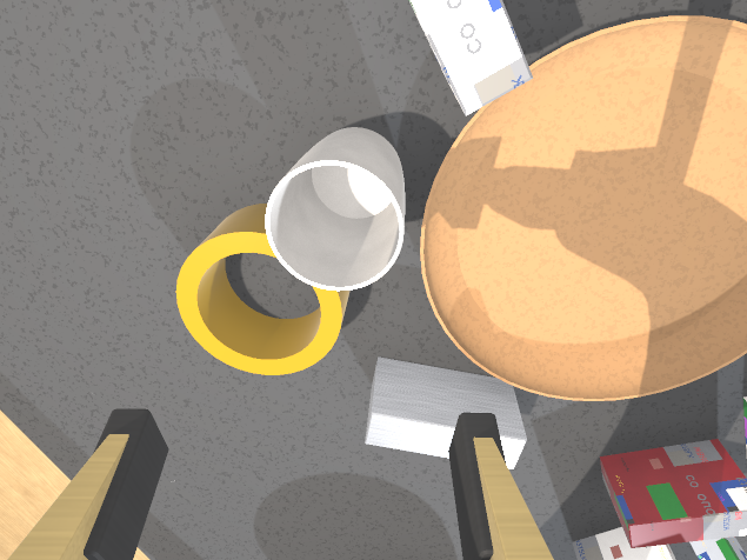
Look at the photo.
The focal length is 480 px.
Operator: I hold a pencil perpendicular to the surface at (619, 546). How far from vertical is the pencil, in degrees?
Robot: 90°.
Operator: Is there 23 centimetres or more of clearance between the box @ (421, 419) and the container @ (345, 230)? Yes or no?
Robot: No.
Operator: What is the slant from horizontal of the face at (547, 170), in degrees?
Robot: 0°.
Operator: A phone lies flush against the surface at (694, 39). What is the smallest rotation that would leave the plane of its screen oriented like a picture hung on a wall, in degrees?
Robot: 48°.
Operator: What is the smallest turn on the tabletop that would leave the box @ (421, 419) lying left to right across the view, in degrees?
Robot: 9°.
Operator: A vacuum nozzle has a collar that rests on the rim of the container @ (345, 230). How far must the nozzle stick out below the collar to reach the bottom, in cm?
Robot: 8 centimetres.
